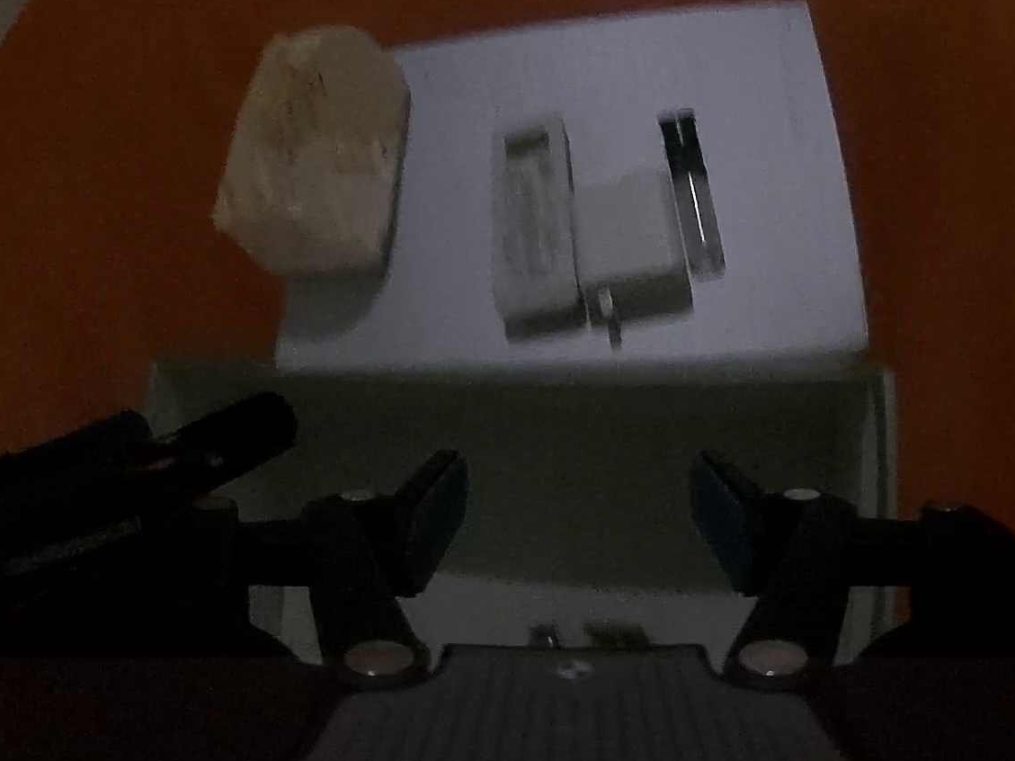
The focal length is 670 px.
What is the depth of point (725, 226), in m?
0.364
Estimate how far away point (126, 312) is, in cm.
51.1
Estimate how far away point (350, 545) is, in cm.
8.1
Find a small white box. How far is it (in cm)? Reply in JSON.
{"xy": [627, 230], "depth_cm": 37.0}
